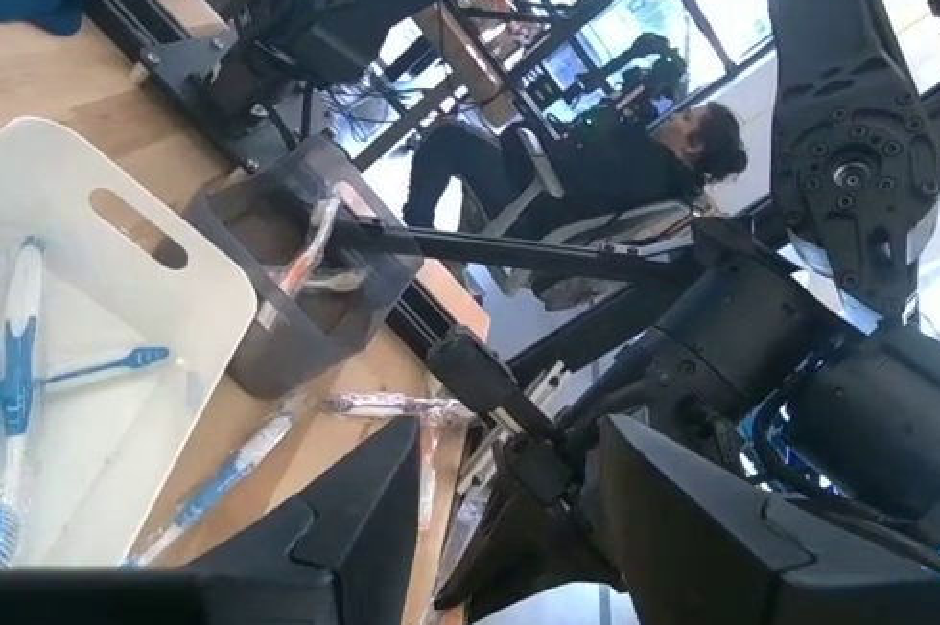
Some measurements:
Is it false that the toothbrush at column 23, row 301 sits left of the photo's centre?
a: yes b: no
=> b
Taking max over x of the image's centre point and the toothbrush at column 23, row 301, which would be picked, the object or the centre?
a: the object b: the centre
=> b
